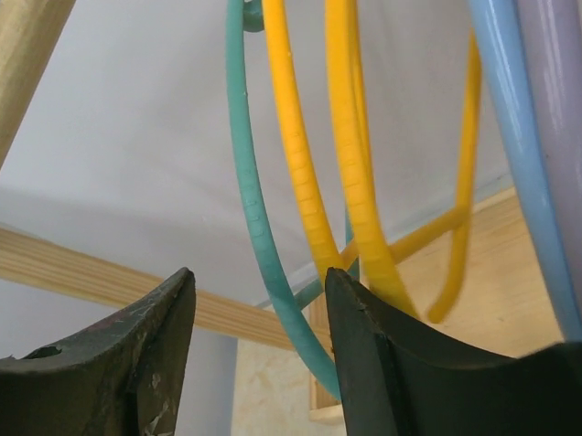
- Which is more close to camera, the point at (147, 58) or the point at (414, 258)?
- The point at (147, 58).
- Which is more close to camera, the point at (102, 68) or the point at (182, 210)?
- The point at (102, 68).
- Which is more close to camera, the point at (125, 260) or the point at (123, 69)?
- The point at (123, 69).
